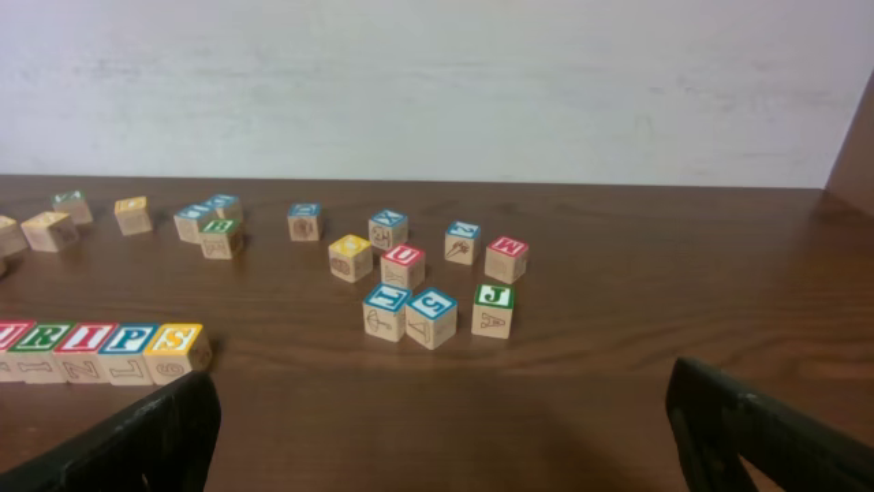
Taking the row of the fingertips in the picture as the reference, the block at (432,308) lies above it.
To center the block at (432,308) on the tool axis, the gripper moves 0.2 centimetres to the left and 11.4 centimetres down.
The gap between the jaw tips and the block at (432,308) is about 24.4 centimetres.
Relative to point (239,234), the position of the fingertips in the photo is lower.
